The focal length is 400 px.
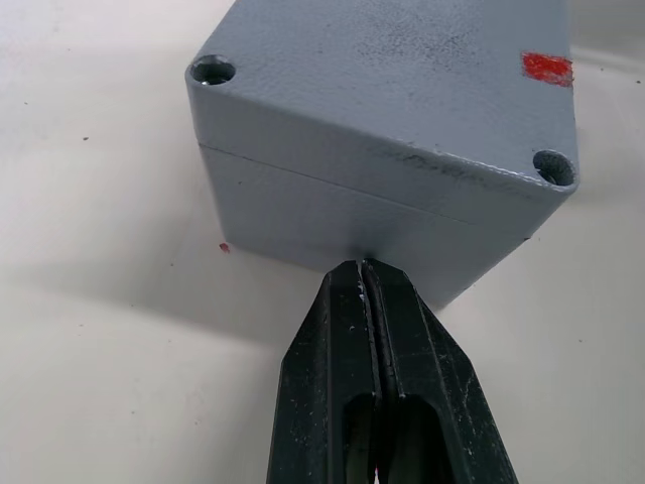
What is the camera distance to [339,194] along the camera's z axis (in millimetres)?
79

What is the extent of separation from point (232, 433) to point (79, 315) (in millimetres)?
51

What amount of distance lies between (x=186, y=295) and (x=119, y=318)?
18 mm

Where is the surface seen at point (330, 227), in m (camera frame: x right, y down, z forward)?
(0.002, -0.003, 0.088)

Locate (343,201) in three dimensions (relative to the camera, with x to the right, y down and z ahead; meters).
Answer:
(0.004, -0.008, 0.080)

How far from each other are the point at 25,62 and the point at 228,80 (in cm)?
13.0

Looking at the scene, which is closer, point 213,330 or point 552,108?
point 552,108

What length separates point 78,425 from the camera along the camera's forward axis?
0.09m

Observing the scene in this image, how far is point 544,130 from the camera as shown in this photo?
0.07 m

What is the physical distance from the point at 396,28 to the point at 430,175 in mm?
35

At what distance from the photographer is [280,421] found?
5.6 centimetres

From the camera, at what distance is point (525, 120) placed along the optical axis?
2.80 inches

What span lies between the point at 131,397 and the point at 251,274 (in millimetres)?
42

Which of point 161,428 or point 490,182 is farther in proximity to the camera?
point 161,428

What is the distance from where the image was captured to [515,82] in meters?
0.08

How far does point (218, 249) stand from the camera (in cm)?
11.5

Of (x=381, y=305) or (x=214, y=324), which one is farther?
(x=214, y=324)

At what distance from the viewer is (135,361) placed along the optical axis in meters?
0.10

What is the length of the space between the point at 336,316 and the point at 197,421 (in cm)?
4.8

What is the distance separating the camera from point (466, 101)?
0.235ft

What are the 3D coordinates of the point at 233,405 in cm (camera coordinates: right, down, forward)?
(-2.2, 4.0, 9.5)
